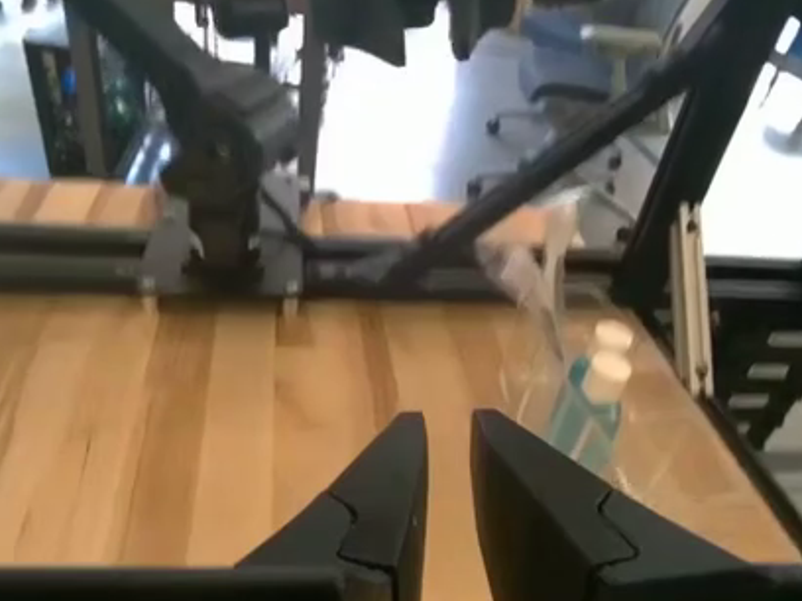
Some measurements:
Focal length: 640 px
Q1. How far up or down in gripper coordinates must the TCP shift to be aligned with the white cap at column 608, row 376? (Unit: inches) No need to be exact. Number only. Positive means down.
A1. 4

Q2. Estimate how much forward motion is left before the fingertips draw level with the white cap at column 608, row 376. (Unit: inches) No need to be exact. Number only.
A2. 9

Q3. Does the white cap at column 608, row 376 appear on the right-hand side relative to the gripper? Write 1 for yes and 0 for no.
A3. 1

